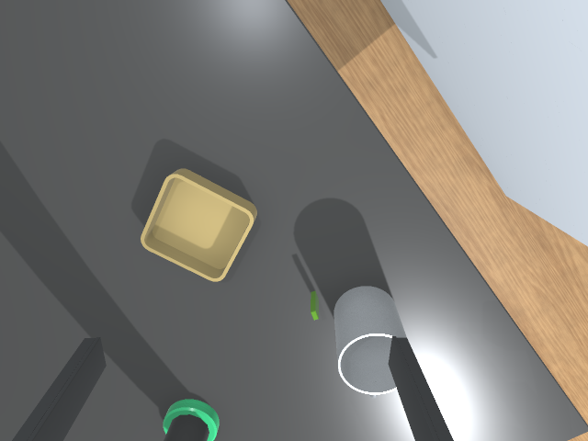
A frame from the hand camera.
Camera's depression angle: 69 deg
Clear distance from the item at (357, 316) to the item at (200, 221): 6.3 in
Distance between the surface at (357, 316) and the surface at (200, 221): 9.5 in
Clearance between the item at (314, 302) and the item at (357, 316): 1.1 in
